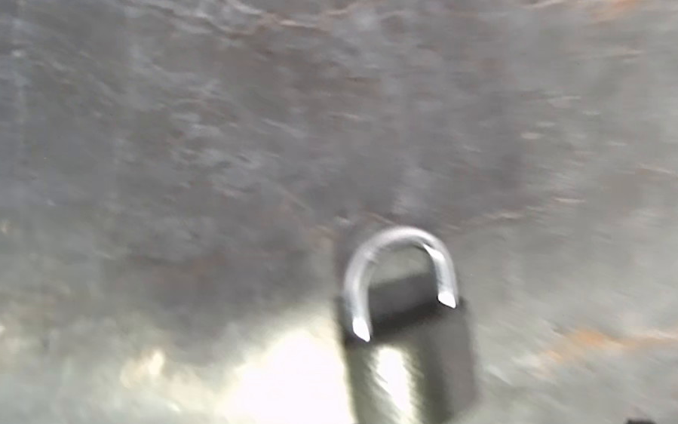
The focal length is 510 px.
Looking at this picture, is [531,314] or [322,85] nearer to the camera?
[322,85]

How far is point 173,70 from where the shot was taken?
4.55 inches

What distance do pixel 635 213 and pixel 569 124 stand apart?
0.122 feet

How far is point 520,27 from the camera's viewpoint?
4.75 inches

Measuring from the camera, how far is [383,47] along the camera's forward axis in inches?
4.66

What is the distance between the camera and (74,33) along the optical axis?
112mm

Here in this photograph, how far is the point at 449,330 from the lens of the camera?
0.135 meters

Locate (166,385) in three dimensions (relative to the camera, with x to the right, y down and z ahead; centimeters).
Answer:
(-3.5, 3.5, 13.3)

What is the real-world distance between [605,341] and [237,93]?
126 millimetres

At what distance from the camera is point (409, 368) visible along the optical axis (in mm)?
132

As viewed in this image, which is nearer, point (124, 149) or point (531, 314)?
point (124, 149)

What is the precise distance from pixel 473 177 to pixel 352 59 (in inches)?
1.63

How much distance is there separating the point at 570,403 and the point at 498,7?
116mm

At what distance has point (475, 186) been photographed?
0.427 ft

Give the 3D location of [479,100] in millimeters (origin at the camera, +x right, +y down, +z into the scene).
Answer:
(36, -27, 124)

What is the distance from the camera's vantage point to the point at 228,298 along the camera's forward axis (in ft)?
0.424

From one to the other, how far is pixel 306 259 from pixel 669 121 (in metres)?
0.111

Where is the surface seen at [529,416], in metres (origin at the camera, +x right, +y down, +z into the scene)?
(0.059, 0.059, 0.151)

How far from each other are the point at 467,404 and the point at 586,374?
4.3cm

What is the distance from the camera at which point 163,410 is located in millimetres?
134
